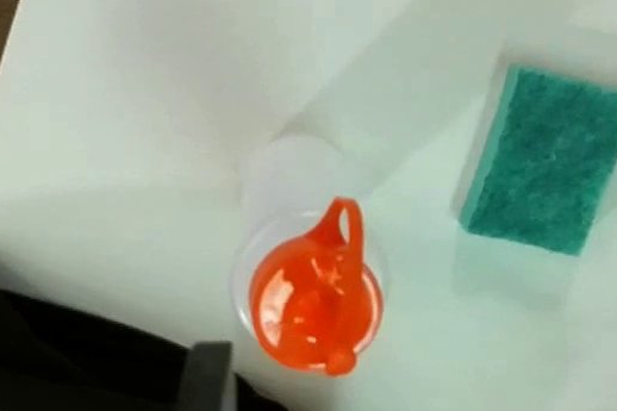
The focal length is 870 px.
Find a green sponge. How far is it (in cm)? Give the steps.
Position in the image: (559, 132)
Opposite edges: (522, 242), (575, 79)
Apparent size = √((575 - 522)² + (242 - 79)²) = 171 px
Physical size ≈ 8.1 cm
Depth = focal length × physical size / apparent size = 870 × 8.1 / 171 = 41.2 cm
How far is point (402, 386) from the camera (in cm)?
47.2
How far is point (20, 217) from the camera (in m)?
0.431
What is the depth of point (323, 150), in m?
0.425
